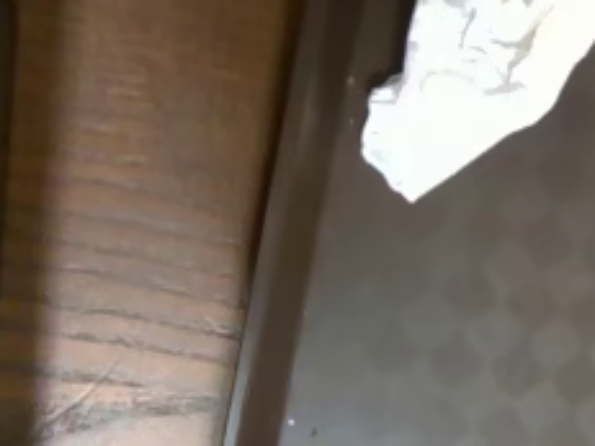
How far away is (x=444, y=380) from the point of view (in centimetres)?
21.5

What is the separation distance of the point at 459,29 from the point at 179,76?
0.066m

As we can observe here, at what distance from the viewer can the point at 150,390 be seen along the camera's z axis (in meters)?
0.214

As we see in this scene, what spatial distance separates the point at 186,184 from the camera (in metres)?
0.211

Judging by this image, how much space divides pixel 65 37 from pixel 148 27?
0.059 ft

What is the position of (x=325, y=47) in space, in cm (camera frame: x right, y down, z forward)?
(0.8, -4.1, 20.7)

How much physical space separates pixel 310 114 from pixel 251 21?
0.082ft

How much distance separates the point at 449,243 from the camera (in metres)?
0.213

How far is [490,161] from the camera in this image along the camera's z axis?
0.212 meters

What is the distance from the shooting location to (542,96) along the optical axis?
0.199 meters

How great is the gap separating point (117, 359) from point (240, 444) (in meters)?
0.036

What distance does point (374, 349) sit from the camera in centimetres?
21.4

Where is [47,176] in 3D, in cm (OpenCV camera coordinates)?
(-5.5, -1.0, 21.0)

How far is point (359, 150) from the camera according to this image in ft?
0.688

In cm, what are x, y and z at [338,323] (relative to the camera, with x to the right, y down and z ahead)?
(1.1, 2.5, 21.3)

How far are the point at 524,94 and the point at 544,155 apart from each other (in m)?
0.022

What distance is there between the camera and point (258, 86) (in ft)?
0.689

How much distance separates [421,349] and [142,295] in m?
0.069
